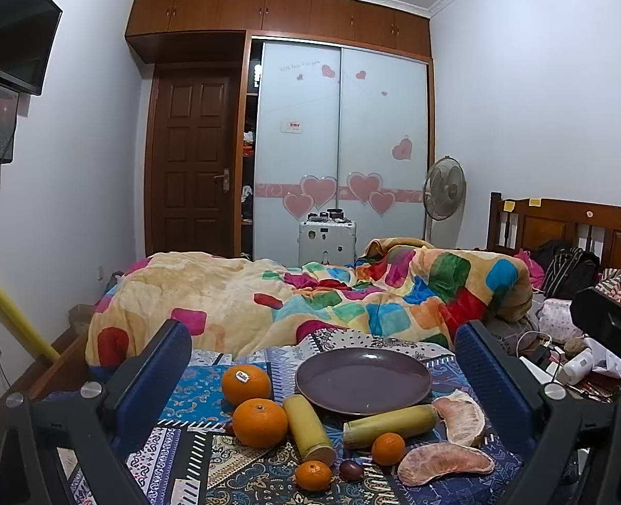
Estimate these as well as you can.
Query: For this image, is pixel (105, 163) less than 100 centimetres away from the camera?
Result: No
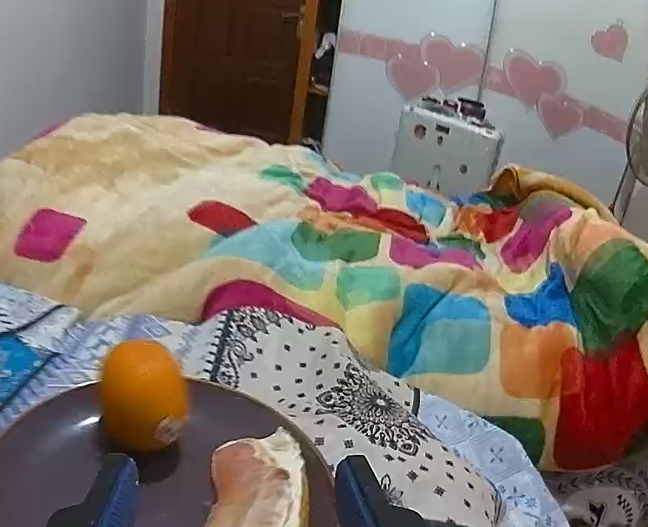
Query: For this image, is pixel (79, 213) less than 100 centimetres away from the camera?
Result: Yes
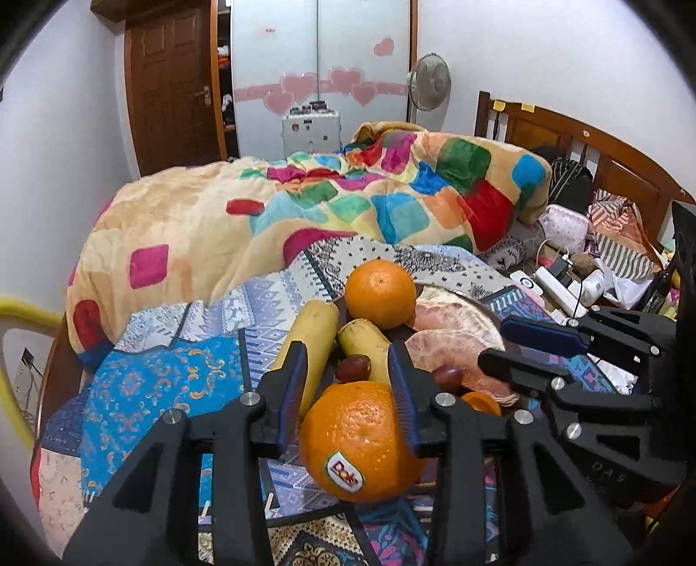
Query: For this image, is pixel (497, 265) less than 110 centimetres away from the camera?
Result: Yes
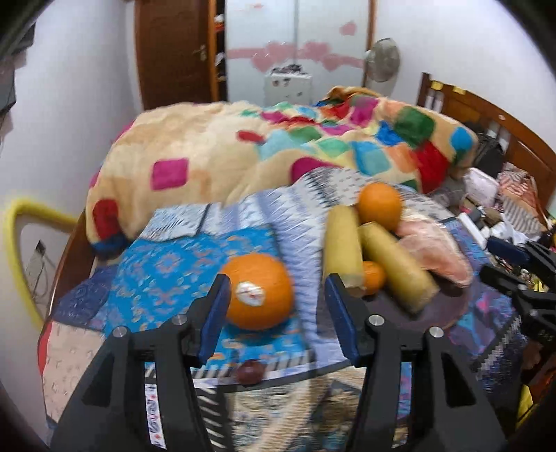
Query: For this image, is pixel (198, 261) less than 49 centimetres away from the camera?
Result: Yes
